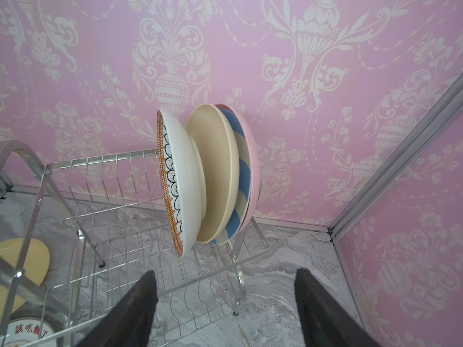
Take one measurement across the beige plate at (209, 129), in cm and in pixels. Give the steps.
Physical size ≈ 16.6 cm
Edge pixels: (208, 103), (221, 231)
Apparent size = sqrt((221 - 208)^2 + (231 - 103)^2) = 129 px
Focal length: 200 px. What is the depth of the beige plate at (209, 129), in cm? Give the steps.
Distance from the camera = focal length * physical size / apparent size = 200 * 16.6 / 129 = 25.7 cm
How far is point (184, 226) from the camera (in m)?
0.22
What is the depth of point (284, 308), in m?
0.53
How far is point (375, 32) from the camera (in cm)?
36.2
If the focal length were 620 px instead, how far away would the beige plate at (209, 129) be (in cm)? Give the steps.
Distance from the camera = focal length * physical size / apparent size = 620 * 16.6 / 129 = 79.8 cm
